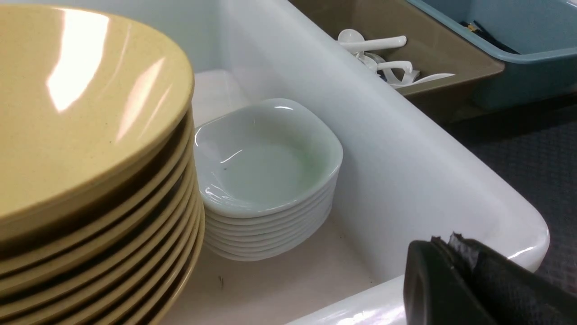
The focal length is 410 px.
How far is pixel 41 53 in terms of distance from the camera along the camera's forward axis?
10.56 inches

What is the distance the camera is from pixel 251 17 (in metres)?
0.455

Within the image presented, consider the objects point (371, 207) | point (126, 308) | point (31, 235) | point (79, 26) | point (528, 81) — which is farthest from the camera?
point (528, 81)

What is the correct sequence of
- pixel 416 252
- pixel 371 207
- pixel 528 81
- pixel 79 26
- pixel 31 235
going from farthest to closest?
pixel 528 81, pixel 371 207, pixel 79 26, pixel 31 235, pixel 416 252

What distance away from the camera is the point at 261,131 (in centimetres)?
38.1

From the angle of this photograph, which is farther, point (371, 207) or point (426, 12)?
point (426, 12)

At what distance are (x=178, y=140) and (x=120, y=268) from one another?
0.223 feet

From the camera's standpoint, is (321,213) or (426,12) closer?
(321,213)

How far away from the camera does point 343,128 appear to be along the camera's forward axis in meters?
0.341

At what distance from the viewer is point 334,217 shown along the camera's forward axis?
404 mm

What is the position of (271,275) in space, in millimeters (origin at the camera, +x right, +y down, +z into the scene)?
(-17, 95, 358)

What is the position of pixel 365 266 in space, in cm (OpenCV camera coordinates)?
(6.7, 9.0, 36.8)

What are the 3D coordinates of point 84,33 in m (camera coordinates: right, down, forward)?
(-0.136, -0.089, 0.271)

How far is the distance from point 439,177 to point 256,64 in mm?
288

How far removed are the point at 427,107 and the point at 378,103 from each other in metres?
0.174

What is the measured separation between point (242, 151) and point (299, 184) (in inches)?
2.73

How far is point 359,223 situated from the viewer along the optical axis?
1.183 feet

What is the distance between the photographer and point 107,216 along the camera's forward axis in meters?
0.171

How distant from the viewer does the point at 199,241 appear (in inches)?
10.59

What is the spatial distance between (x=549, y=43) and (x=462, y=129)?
0.249 m

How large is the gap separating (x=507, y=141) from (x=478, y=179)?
0.317 meters

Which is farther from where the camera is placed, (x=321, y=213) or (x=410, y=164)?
(x=321, y=213)

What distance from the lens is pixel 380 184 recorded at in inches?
12.29
